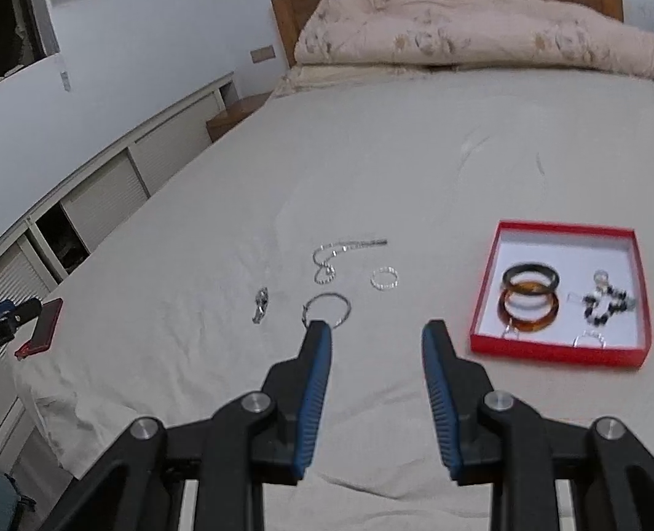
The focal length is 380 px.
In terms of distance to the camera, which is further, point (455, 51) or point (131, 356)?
point (455, 51)

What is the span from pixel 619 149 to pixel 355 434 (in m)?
0.767

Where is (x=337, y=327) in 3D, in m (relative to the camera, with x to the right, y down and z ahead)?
(0.013, 0.081, 0.486)

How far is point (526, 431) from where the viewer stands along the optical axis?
2.64 inches

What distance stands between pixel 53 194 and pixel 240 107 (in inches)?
48.84

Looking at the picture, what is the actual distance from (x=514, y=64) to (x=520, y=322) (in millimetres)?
1252

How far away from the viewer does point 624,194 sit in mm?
496

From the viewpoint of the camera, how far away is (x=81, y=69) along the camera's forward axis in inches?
48.77

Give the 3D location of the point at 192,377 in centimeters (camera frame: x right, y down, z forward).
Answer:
(-18.8, 15.6, 48.5)

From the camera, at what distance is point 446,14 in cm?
127.8

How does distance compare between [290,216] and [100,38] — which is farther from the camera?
[100,38]

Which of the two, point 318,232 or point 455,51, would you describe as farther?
point 455,51

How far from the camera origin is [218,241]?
755 mm

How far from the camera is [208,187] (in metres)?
1.016

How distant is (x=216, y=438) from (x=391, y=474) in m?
0.309

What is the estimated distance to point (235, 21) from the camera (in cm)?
191.1

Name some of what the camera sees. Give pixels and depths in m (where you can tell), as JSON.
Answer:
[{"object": "chain necklace", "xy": [325, 276]}, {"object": "bed", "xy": [444, 163], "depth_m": 0.745}, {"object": "silver bangle", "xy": [327, 308]}, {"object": "small pendant", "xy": [260, 304], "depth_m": 0.565}, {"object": "small ring", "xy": [386, 278]}, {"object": "red box", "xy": [561, 292], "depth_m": 0.403}]

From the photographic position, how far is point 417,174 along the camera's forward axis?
741 mm
